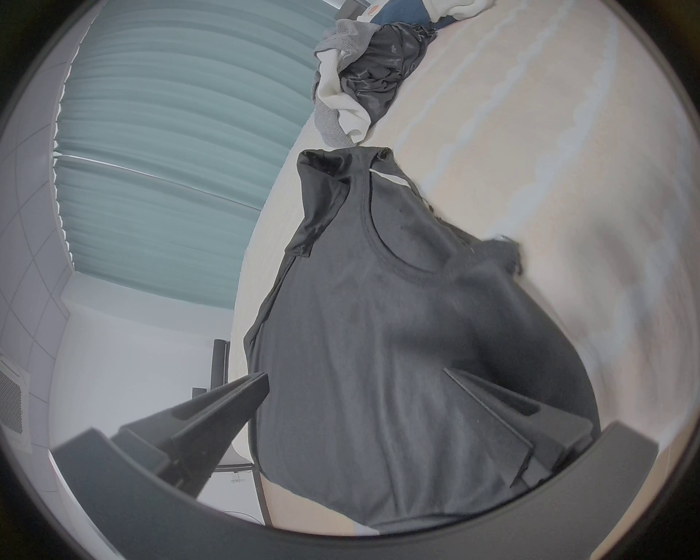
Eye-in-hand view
[request] Compare the surface at column 260, row 199 with the surface at column 280, row 116: which one is closer to the camera?
[1] the surface at column 260, row 199
[2] the surface at column 280, row 116
[reply] 2
[request] Order the surface at column 431, row 339 and the surface at column 226, row 207 by distance to the camera: which is closest?
[1] the surface at column 431, row 339
[2] the surface at column 226, row 207
[reply] 1
[request] From the camera, how far is the surface at column 310, row 447?
[1] 0.3m
[2] 0.2m
[3] 1.0m
[4] 0.5m
[reply] 2
[request] How far from the camera would you say the surface at column 232, row 305 is?
[1] 1.7m
[2] 2.4m
[3] 1.2m
[reply] 2
[request] How far does the surface at column 226, row 277 lie from the point of view of this shot?
[1] 3.6m
[2] 2.0m
[reply] 2
